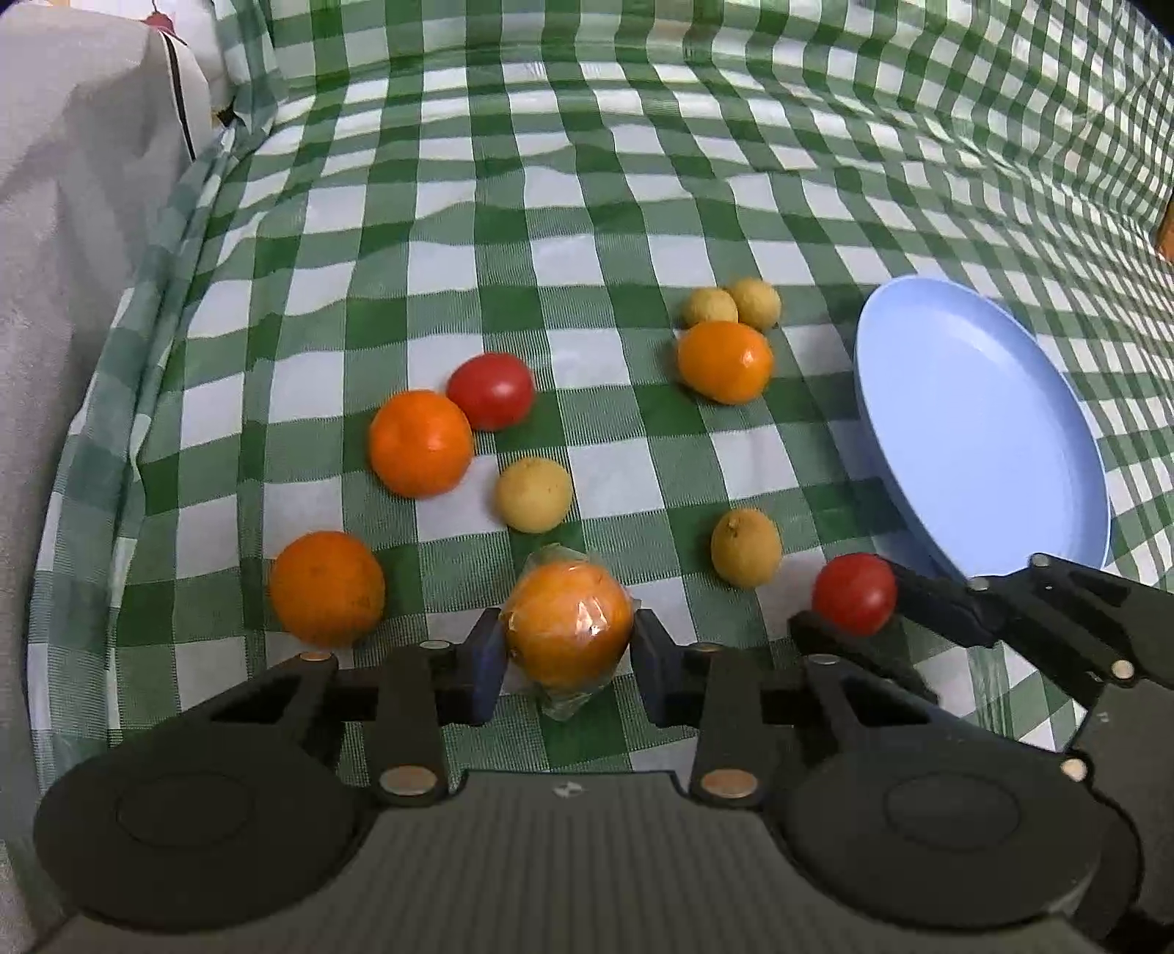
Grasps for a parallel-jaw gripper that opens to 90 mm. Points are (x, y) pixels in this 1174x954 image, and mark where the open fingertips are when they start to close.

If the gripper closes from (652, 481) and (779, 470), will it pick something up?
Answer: No

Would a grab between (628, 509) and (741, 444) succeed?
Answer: No

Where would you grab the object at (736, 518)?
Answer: [[699, 499], [776, 608]]

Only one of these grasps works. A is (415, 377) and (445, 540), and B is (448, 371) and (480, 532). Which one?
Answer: A

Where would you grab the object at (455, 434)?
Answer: [[321, 474], [531, 433]]

